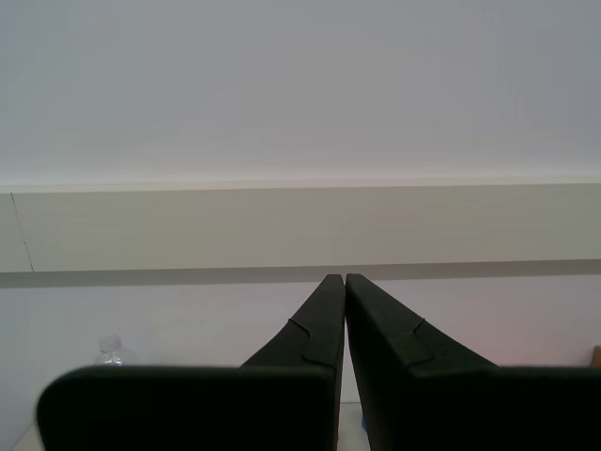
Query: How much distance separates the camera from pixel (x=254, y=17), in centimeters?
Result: Around 40.6 centimeters.
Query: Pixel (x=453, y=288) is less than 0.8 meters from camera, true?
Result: yes
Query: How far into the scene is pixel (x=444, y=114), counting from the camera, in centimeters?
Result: About 44.5 centimeters.
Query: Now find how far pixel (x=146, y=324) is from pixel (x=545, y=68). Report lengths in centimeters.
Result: Around 61.4 centimeters.
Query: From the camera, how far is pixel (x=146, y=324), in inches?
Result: 20.5 inches or so.
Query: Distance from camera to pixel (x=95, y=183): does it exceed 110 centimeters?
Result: no
